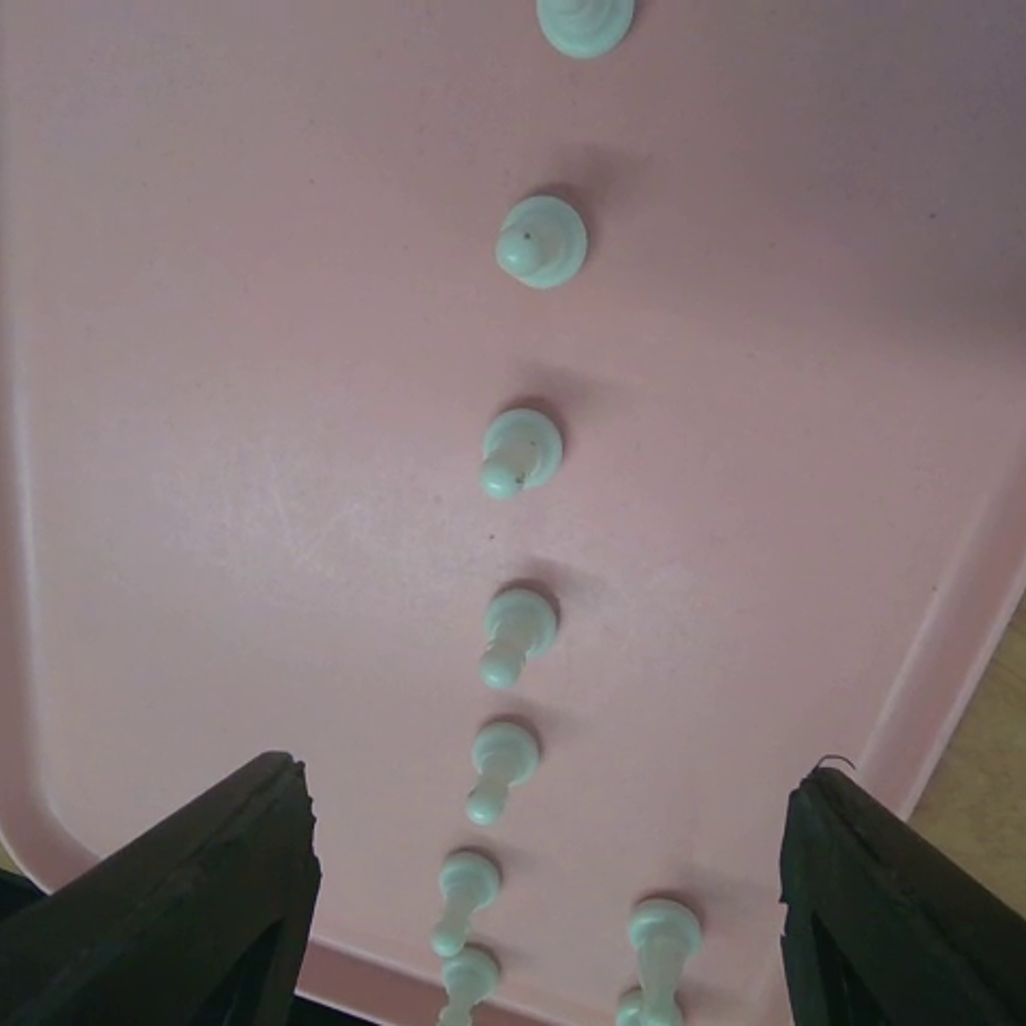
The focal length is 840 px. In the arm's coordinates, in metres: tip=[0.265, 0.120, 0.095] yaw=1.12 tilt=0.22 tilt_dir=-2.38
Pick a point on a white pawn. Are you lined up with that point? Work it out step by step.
White pawn: pixel (505, 747)
Where the gripper would land: (640, 533)
Error right in the picture: about -0.029 m
Error up in the picture: about -0.055 m
Picture right, in the arm's axes = (cos(yaw), sin(yaw)) = (cos(1.12), sin(1.12)) = (0.436, 0.900)
Picture up, in the arm's axes = (-sin(yaw), cos(yaw)) = (-0.900, 0.436)
Move = error right * picture right + error up * picture up = -0.029 * (0.436, 0.900) + (-0.055) * (-0.900, 0.436) = (0.037, -0.050) m
New position = tip + move = (0.265, 0.120) + (0.037, -0.050) = (0.302, 0.070) m
Distance to move = sqrt(0.037^2 + (-0.050)^2) = 0.062 m
Lined up (within 0.02 m)? 0.062 >= 0.02, so no
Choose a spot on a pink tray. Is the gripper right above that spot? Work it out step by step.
Pink tray: pixel (894, 229)
Where the gripper would land: (640, 533)
Error right in the picture: about 0.040 m
Error up in the picture: about 0.059 m
Picture right, in the arm's axes = (cos(yaw), sin(yaw)) = (cos(1.12), sin(1.12)) = (0.436, 0.900)
Picture up, in the arm's axes = (-sin(yaw), cos(yaw)) = (-0.900, 0.436)
Move = error right * picture right + error up * picture up = 0.040 * (0.436, 0.900) + 0.059 * (-0.900, 0.436) = (-0.036, 0.062) m
New position = tip + move = (0.265, 0.120) + (-0.036, 0.062) = (0.229, 0.182) m
Distance to move = sqrt((-0.036)^2 + 0.062^2) = 0.072 m
Lined up (within 0.02 m)? 0.072 >= 0.02, so no
